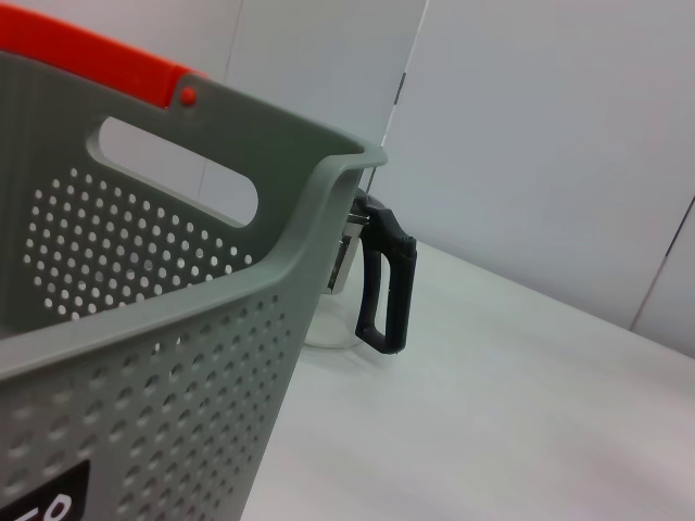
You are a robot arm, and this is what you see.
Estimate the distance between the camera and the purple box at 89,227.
I can't spot any purple box.
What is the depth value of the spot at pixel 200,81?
roughly 326 mm
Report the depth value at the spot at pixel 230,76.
roughly 607 mm
